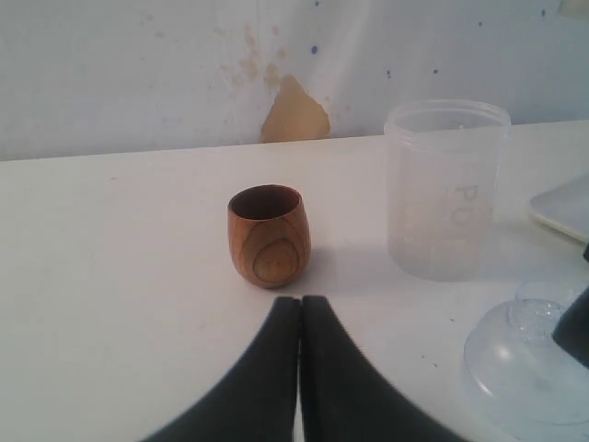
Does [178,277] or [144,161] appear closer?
[178,277]

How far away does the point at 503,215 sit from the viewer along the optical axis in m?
0.490

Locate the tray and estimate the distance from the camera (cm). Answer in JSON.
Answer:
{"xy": [562, 204], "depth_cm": 48.4}

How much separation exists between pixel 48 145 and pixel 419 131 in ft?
1.989

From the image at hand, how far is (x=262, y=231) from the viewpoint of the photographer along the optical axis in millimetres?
371

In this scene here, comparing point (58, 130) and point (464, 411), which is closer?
point (464, 411)

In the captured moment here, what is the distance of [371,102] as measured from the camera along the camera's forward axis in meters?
0.712

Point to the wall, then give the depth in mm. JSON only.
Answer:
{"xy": [138, 75], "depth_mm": 683}

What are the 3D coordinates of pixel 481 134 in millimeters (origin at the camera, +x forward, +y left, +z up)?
(353, -146, 51)

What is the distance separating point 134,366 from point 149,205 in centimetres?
25.6

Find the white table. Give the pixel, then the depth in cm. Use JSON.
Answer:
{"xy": [111, 276], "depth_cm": 44.0}

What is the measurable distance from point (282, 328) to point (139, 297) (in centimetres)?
34.8

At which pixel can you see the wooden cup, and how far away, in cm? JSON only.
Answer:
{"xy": [268, 235], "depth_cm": 37.2}

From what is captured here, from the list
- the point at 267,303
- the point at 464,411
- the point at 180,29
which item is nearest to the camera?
the point at 464,411

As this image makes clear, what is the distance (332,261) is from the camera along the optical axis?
43.8 centimetres

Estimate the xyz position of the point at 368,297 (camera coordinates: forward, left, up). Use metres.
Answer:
(0.391, -0.065, -0.084)

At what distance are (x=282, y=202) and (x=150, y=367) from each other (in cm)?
17.2

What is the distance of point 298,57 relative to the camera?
677 mm

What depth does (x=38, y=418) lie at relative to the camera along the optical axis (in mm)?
308

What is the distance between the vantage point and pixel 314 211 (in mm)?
525

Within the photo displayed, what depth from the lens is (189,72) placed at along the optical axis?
683mm

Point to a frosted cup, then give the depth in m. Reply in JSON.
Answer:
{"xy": [444, 189], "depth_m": 0.360}
